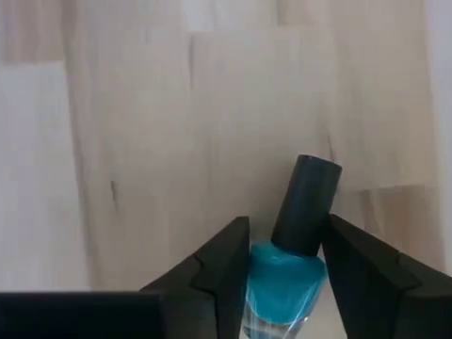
**In the tool frame, what's the up-or-down component of the offset to the dark cap from the tool axis? Tell me briefly.**
About 0.4 inches up.

